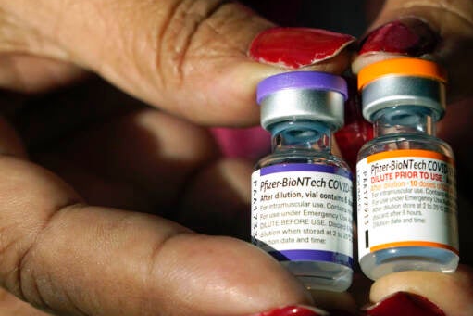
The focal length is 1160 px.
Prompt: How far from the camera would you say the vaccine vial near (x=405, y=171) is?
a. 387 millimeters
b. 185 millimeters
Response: b.

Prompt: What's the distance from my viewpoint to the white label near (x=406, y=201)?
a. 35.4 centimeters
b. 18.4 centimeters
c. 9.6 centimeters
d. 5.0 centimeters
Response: b.

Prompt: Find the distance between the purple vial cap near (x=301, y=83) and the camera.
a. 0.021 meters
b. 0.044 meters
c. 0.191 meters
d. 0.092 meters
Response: c.

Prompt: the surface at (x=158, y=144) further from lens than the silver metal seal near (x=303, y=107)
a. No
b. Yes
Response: b.

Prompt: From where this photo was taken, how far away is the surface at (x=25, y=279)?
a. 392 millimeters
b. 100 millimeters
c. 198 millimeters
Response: c.

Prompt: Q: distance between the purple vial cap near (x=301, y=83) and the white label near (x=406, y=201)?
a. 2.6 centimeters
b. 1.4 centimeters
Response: a.

